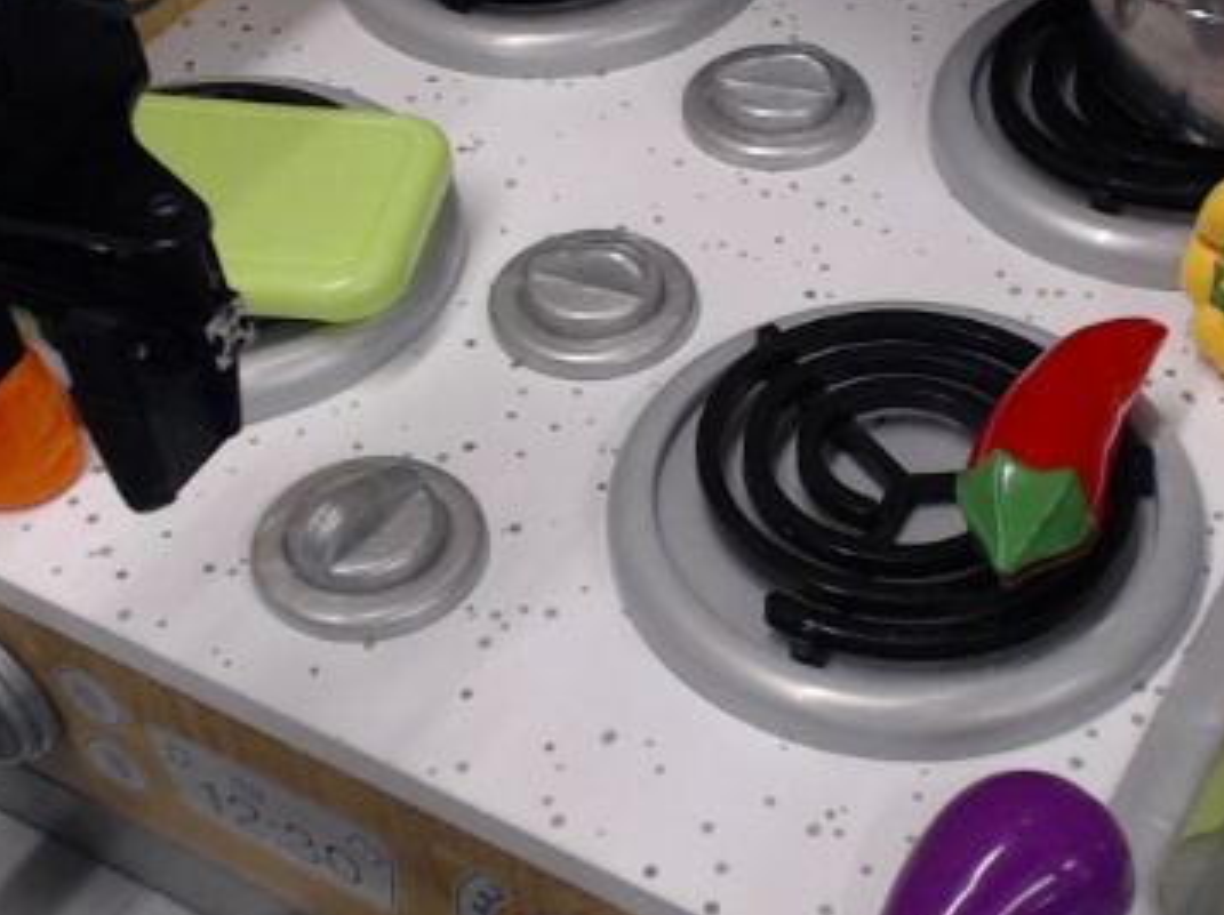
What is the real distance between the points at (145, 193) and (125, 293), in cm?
1.7
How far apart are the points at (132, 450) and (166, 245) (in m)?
0.048
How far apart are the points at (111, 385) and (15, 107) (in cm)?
4.7
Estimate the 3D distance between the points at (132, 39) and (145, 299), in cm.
4.9
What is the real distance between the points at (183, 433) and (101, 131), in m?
0.057
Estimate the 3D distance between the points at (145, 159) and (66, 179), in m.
0.013
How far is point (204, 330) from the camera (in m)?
0.340
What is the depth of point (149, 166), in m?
0.341
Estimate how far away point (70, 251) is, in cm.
35.6
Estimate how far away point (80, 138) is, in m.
0.348
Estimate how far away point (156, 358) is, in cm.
34.8
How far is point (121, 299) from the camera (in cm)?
34.0
